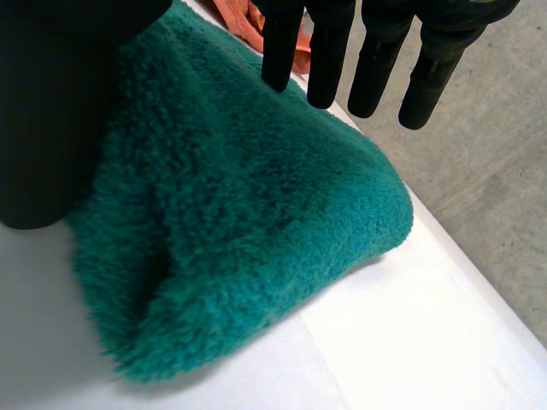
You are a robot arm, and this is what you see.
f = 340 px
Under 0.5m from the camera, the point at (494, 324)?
Yes
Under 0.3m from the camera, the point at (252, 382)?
Yes
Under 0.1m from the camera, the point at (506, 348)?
No
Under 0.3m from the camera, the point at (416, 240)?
No
